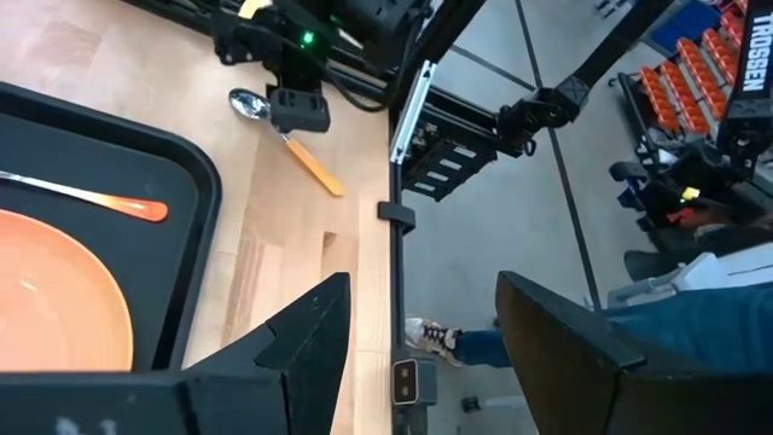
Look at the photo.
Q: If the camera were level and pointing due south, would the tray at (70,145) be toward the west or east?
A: east
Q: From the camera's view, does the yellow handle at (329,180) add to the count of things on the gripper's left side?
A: yes
